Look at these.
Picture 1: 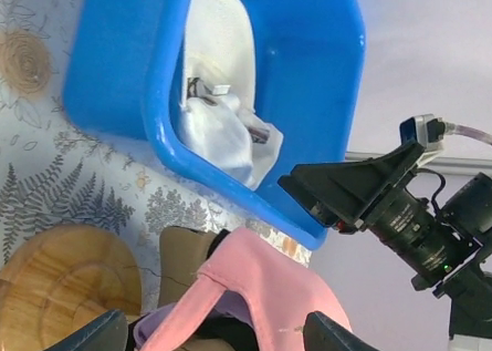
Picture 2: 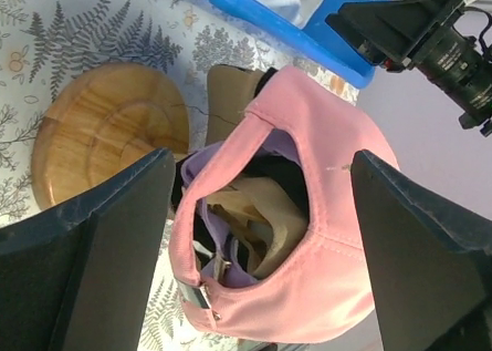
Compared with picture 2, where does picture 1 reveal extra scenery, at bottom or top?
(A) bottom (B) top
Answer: B
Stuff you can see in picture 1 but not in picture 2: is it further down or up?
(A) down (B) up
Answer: B
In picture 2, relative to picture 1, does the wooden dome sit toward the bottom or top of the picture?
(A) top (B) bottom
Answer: A
